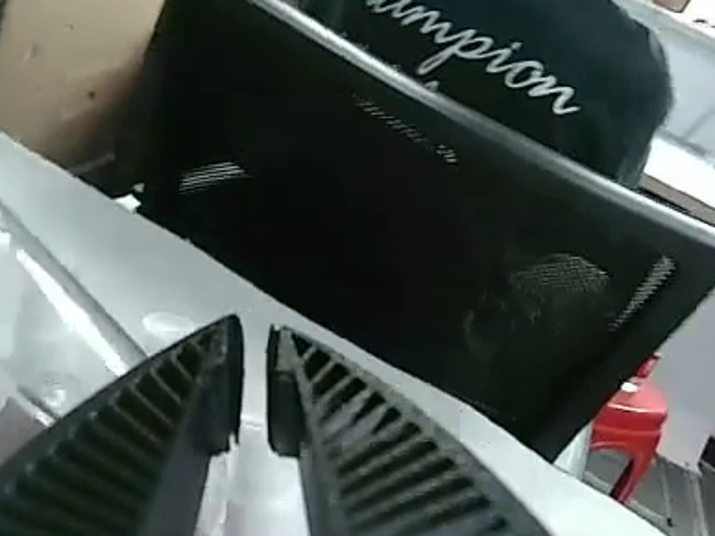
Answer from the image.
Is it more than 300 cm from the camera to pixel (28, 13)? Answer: no
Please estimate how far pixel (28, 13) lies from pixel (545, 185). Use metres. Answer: 0.936 m
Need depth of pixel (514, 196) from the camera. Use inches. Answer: 22.1 in
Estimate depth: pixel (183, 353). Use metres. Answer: 0.130 m
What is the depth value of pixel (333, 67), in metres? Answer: 0.534 m
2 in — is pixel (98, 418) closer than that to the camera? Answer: no
